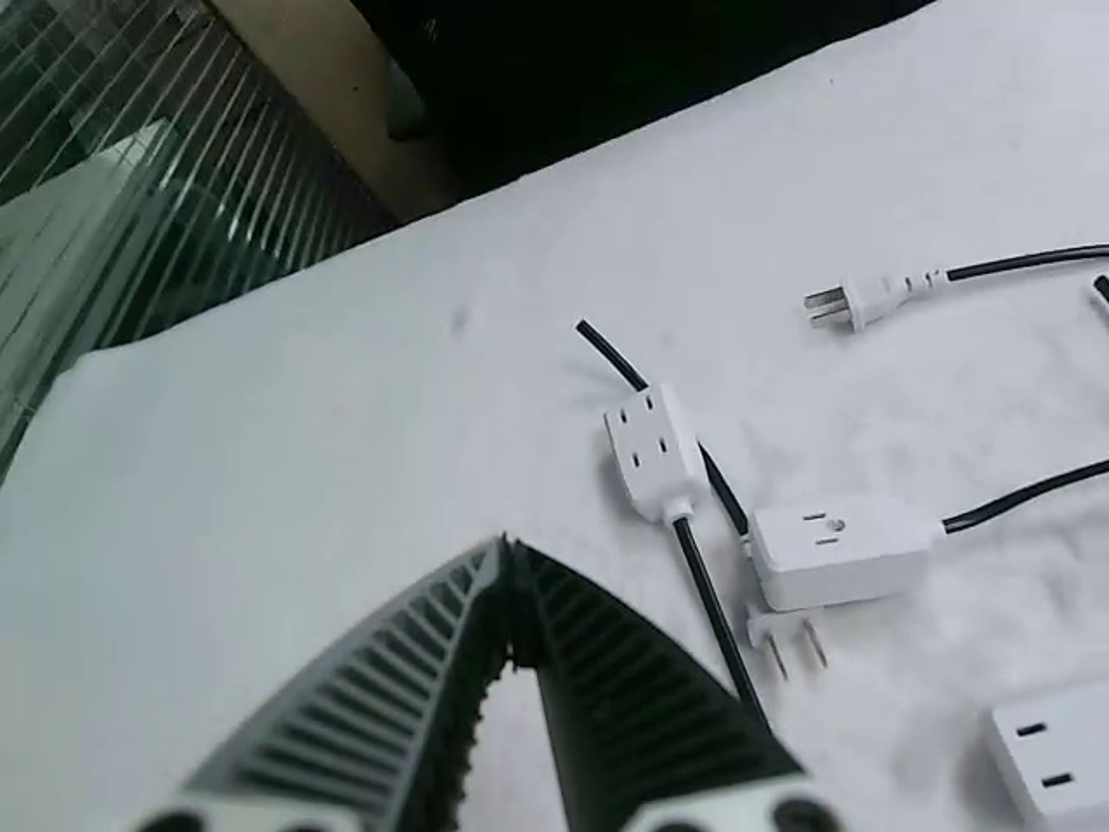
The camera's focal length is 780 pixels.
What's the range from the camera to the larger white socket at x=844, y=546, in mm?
239 millimeters or so.
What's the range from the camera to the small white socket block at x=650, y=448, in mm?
296 millimeters or so.
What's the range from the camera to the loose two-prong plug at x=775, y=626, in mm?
252 millimeters or so.
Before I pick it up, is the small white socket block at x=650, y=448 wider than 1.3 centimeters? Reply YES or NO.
YES.
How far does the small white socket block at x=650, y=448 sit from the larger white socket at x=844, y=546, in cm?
Around 8.2 centimeters.
